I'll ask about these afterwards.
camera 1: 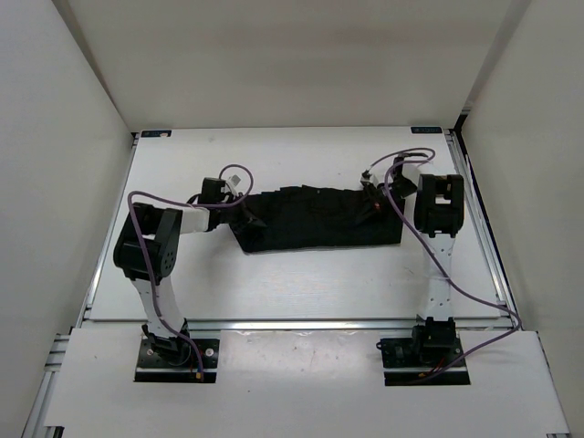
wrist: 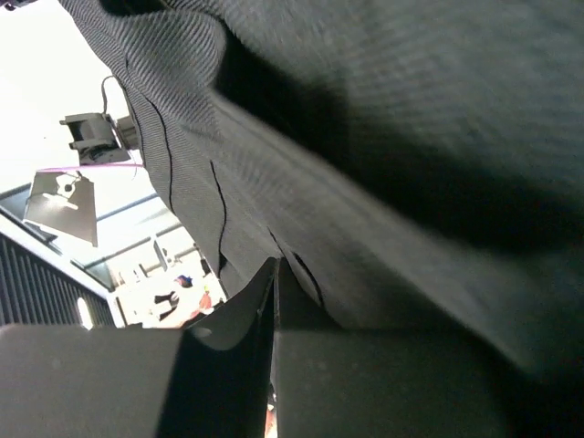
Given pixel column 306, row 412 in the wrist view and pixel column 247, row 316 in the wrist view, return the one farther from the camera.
Pixel column 247, row 316 in the wrist view.
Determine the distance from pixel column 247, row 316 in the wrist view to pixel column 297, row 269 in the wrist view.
48 mm.
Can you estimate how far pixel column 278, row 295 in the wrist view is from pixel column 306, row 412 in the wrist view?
71 mm.
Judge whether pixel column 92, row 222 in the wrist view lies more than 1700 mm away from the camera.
No.
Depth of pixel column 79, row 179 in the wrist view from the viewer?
1203 mm.
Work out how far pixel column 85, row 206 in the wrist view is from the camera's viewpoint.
1134 mm.
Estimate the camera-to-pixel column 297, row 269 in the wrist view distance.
132 mm.
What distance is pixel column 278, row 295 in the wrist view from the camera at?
100 mm.
